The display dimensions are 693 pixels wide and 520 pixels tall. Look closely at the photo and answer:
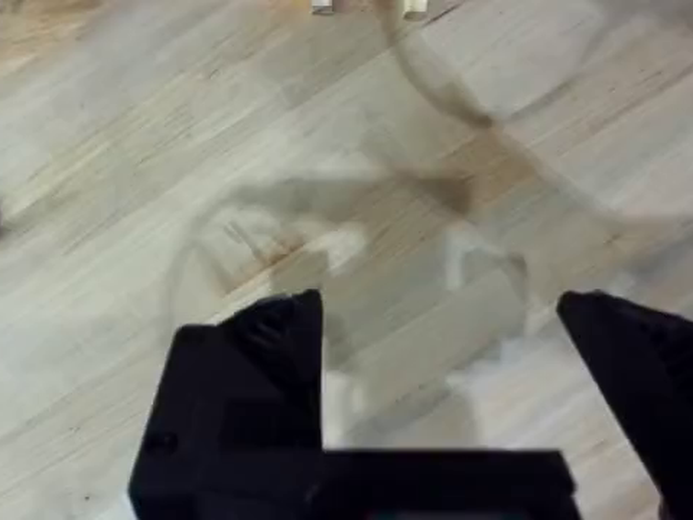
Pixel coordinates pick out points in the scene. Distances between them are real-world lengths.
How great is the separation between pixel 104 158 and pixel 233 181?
0.10 meters

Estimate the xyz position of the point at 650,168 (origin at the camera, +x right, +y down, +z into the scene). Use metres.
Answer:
(0.226, -0.068, 0.404)

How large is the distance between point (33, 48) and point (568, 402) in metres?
0.48

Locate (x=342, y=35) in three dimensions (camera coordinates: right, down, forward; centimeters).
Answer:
(-0.3, -16.7, 39.4)

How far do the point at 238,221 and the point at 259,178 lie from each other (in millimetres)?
36

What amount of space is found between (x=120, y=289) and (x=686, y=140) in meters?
0.44

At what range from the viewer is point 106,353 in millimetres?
394

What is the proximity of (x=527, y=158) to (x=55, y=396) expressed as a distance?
0.40 meters

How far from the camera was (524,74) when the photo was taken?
39.9cm

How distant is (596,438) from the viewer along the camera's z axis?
0.41m

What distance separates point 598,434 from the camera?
1.338 ft

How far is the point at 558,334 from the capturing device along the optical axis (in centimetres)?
40.5

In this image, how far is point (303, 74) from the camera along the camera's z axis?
1.293 ft

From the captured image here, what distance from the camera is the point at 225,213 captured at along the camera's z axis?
1.295 feet

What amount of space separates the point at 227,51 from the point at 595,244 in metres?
0.31

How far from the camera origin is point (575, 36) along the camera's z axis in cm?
40.0

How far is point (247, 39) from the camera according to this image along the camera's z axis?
0.39 meters

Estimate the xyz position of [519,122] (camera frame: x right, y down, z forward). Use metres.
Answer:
(0.128, -0.103, 0.400)
